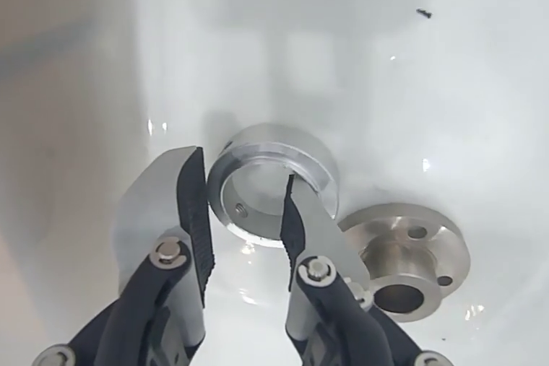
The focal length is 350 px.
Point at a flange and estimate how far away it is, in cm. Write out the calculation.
Position in the image: (413, 250)
Edge pixels: (388, 203), (436, 308)
Span in the image = √((436 - 388)² + (308 - 203)²) = 115 px
Real span ≈ 4.4 cm
Depth = focal length × real span / span in the image = 350 × 4.4 / 115 = 13.4 cm
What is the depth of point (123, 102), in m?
0.129
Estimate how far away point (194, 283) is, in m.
0.088
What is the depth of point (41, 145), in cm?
9.9
